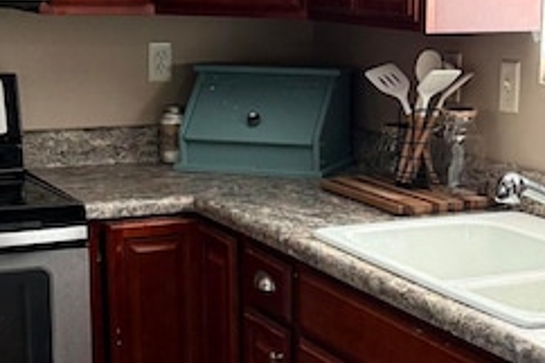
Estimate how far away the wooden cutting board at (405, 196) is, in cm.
302.7
